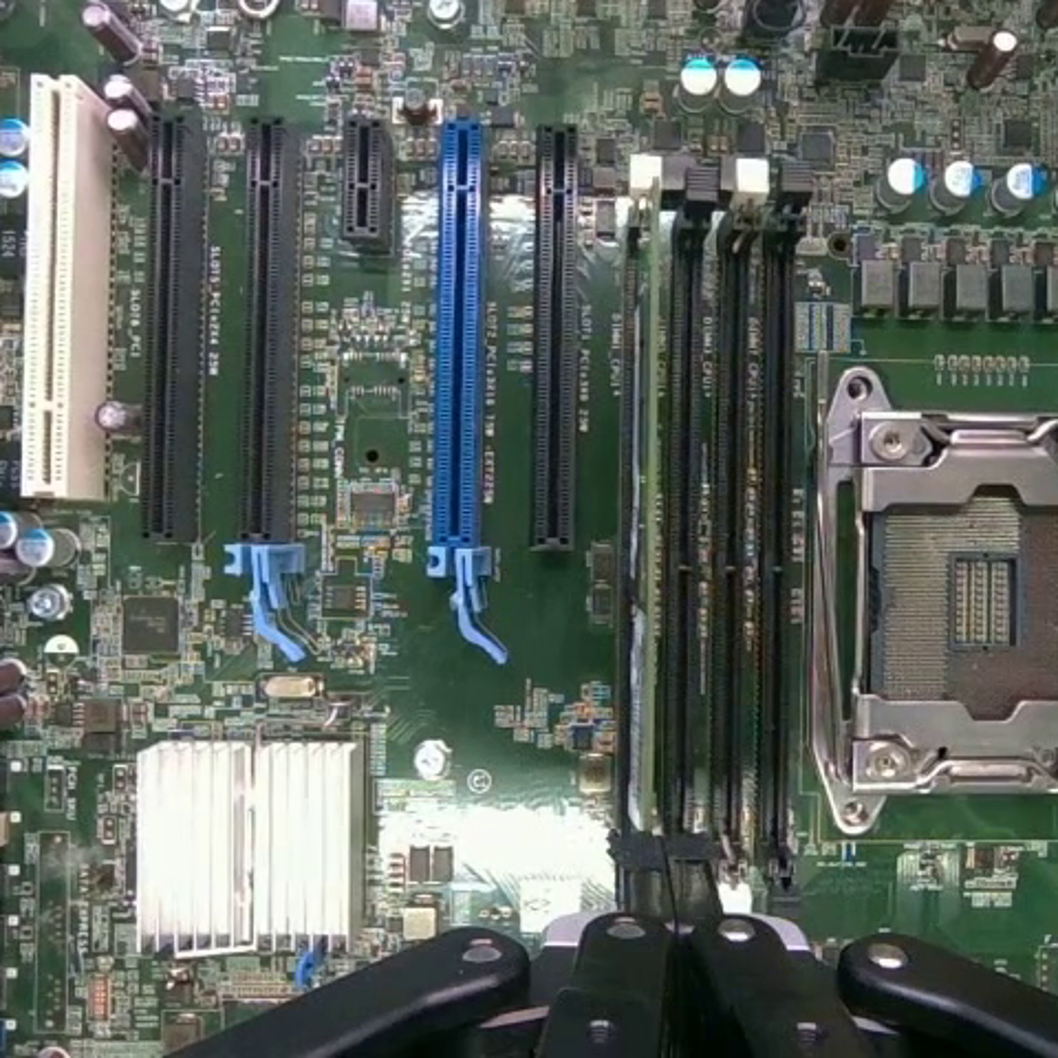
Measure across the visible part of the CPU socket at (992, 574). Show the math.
Real size ≈ 8.4 cm
Edges: (991, 416), (995, 793)
Apparent size = √((995 - 991)² + (793 - 416)²) = 377 px
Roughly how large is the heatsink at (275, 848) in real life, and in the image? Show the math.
Real size ≈ 4.6 cm
Edges: (137, 848), (362, 848)
Apparent size = 362 - 137 = 225 px
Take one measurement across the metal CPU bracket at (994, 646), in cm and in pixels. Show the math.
Real size ≈ 8.4 cm
Edges: (994, 415), (994, 792)
Apparent size = 792 - 415 = 377 px
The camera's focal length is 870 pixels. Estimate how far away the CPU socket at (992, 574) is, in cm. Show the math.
Distance = focal length · real size / apparent size = 870 · 8.4 / 377 = 19.4 cm
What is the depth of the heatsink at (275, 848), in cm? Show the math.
Distance = focal length · real size / apparent size = 870 · 4.6 / 225 = 17.8 cm
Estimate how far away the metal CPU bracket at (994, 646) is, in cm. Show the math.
Distance = focal length · real size / apparent size = 870 · 8.4 / 377 = 19.4 cm
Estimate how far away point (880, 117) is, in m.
0.196
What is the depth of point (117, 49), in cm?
18.6
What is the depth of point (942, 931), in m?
0.194
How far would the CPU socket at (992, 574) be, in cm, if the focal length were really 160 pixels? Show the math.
Distance = focal length · real size / apparent size = 160 · 8.4 / 377 = 3.6 cm
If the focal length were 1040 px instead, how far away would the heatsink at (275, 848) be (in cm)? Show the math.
Distance = focal length · real size / apparent size = 1040 · 4.6 / 225 = 21.3 cm
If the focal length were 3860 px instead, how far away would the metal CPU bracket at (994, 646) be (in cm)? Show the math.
Distance = focal length · real size / apparent size = 3860 · 8.4 / 377 = 86.0 cm
